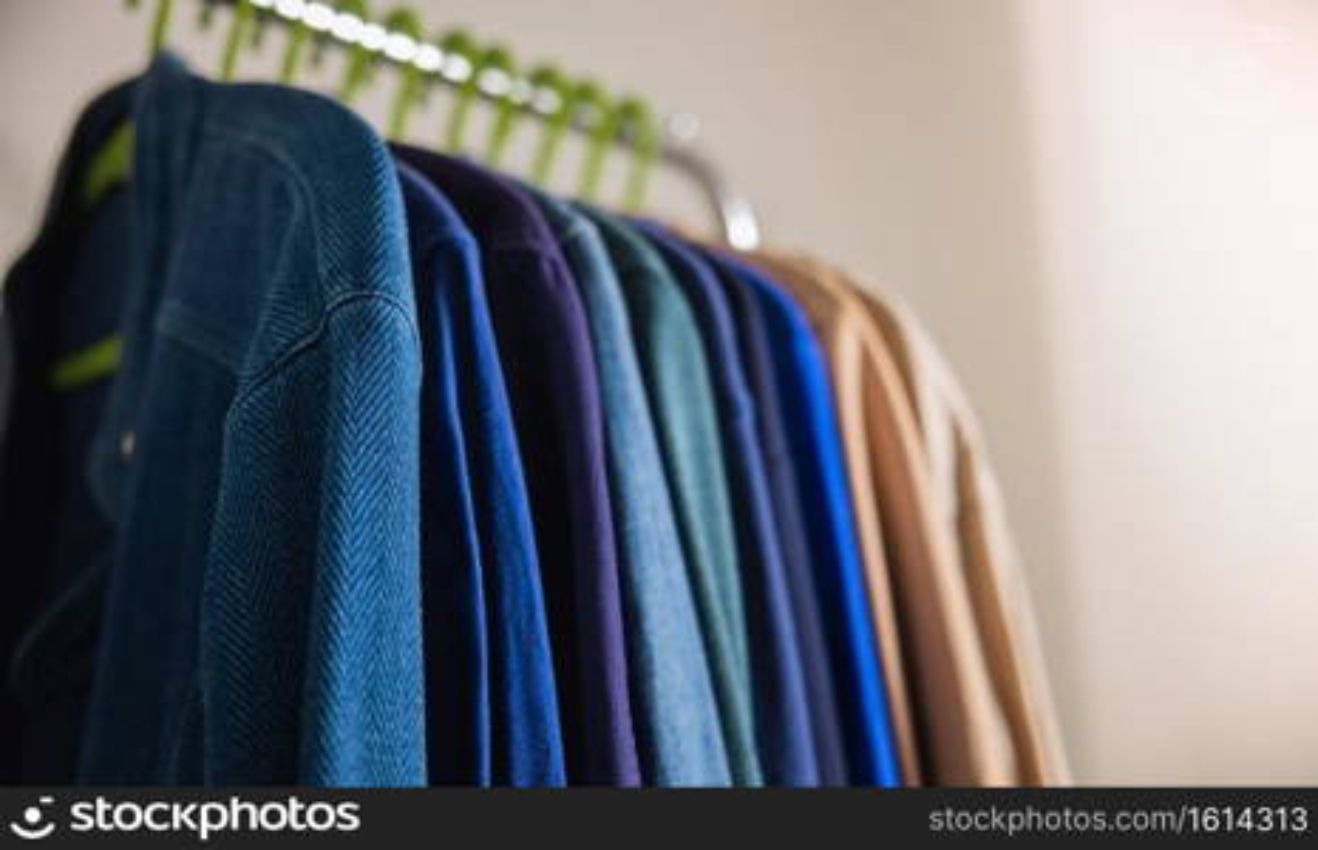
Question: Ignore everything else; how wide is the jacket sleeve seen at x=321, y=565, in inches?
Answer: 5.4

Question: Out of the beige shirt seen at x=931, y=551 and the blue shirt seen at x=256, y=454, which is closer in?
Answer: blue shirt

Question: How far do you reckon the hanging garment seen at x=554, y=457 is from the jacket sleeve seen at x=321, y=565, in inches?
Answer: 9.5

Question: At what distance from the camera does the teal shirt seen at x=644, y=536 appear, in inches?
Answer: 42.6

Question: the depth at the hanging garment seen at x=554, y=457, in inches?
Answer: 43.0

